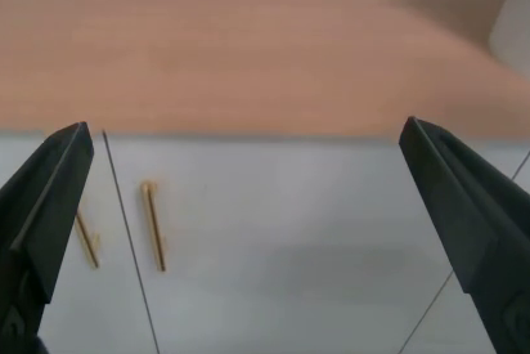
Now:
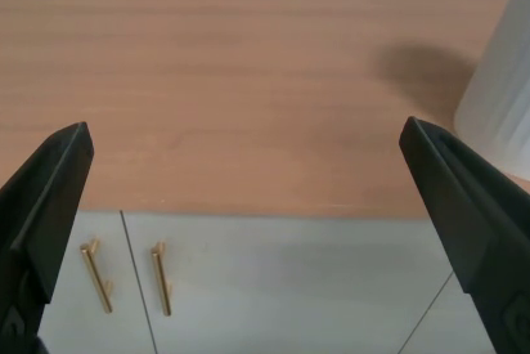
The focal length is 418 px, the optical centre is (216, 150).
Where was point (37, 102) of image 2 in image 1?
[15, 29]
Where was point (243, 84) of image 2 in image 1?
[247, 11]
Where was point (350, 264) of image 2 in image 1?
[371, 202]
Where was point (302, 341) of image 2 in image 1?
[313, 308]
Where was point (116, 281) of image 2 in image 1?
[102, 228]
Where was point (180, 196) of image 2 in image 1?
[172, 112]
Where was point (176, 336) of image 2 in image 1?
[173, 302]
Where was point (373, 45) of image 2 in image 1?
out of view
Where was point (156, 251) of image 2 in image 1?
[145, 184]
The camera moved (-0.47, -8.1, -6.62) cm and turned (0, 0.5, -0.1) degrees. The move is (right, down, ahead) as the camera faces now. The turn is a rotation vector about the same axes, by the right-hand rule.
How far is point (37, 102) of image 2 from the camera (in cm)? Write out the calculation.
In image 1: (15, 29)
Lens distortion: small
With the camera's turn undone = (15, 29) rotated by (0, -0.5, 0.1) degrees = (11, 28)
Disparity in y = 28 − 102 = -74 px
Pixels from centre = 28 − 150 = -122 px
Depth = (focal length × move down − pixels from centre × move ahead) ÷ disparity = (418 × (-8.1) − (-122) × (-6.62)) ÷ (-74) = (-3385.8 − 807.64) ÷ (-74) = -4193.44 ÷ (-74) = 56.7 cm
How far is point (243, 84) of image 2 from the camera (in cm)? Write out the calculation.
In image 1: (247, 11)
Lens distortion: small
With the camera's turn undone = (247, 11) rotated by (0, -0.5, 0.1) degrees = (244, 11)
Disparity in y = 11 − 84 = -73 px
Pixels from centre = 11 − 150 = -139 px
Depth = (focal length × move down − pixels from centre × move ahead) ÷ disparity = (418 × (-8.1) − (-139) × (-6.62)) ÷ (-73) = (-3385.8 − 920.18) ÷ (-73) = -4305.98 ÷ (-73) = 59.0 cm
